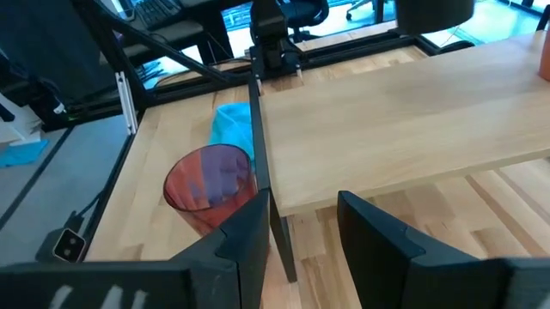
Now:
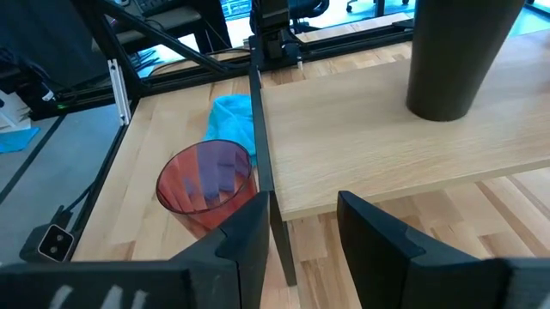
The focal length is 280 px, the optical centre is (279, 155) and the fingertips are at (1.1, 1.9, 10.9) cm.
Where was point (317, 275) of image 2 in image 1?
[317, 272]
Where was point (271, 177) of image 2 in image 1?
[268, 175]
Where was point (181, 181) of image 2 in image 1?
[186, 182]
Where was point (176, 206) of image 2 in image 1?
[181, 205]
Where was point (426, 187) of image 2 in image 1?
[418, 181]
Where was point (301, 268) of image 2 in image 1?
[301, 266]
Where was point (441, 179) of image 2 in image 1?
[433, 173]
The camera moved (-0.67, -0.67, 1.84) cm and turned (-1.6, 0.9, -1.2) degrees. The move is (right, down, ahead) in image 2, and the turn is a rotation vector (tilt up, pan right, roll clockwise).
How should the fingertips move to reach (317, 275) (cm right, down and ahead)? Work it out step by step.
In image 1: (317, 272)
Lens distortion: small, but the point shifts too little to triangulate reliably
Estimated depth ≈ 33.4 cm
Right of the camera = (x - centre x) × depth / focal length = (317 - 279) × 33.4 / 280 = 4.5 cm
Down from the camera = (y - centre y) × depth / focal length = (275 - 155) × 33.4 / 280 = 14.3 cm
From the fingertips = (right, down, depth) - fingertips = (4.5, 14.3, 33.4) - (1.1, 1.9, 10.9) = (3.4, 12.4, 22.5) cm
Is that point where the fingertips would close? no
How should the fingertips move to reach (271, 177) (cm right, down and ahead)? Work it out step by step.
In image 1: (268, 175)
Lens distortion: small
With the camera's turn undone = (268, 175) rotated by (1.6, -0.9, 1.2) degrees = (263, 167)
Shift in y = 167 - 177 = -10 px
Pixels from centre = 167 - 155 = 12 px
Depth = (focal length × move down - pixels from centre × move ahead) / shift = (280 × (-0.67) - 12 × 1.84) / (-10) = (-187.6 - 22.08) / (-10) = -209.68 / (-10) = 21.0 cm
Right of the camera = (x - centre x) × depth / focal length = (271 - 279) × 21.0 / 280 = -0.6 cm
Down from the camera = (y - centre y) × depth / focal length = (177 - 155) × 21.0 / 280 = 1.6 cm
From the fingertips = (right, down, depth) - fingertips = (-0.6, 1.6, 21.0) - (1.1, 1.9, 10.9) = (-1.7, -0.3, 10.1) cm
Is that point where the fingertips would close? no
